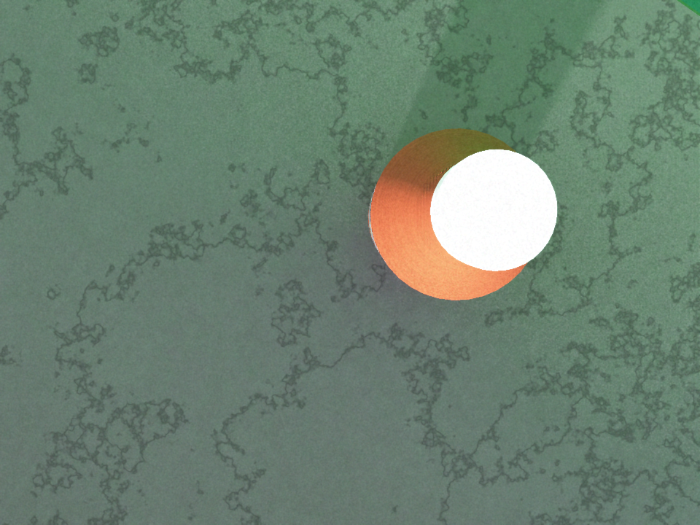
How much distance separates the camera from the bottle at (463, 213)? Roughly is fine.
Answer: About 9 inches.
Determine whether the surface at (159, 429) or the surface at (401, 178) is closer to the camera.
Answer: The surface at (401, 178) is closer.
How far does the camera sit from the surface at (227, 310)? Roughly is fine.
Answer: 18 inches.
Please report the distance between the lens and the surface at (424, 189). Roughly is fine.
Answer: The depth is 11 inches.
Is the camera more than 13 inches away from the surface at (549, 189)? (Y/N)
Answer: N
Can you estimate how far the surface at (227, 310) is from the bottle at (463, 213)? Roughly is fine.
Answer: Around 10 inches.
